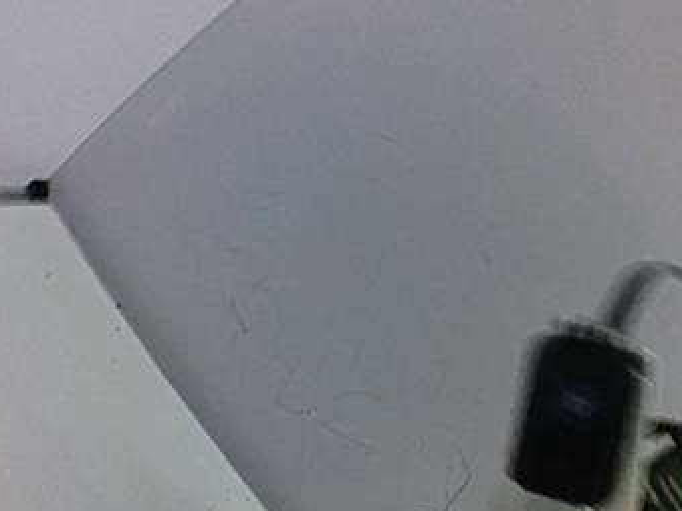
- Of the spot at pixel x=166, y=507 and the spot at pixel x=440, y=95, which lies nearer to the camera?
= spot at pixel x=166, y=507
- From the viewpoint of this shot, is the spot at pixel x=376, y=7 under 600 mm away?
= nope
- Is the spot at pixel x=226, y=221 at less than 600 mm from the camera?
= nope
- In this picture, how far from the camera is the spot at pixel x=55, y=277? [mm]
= 715
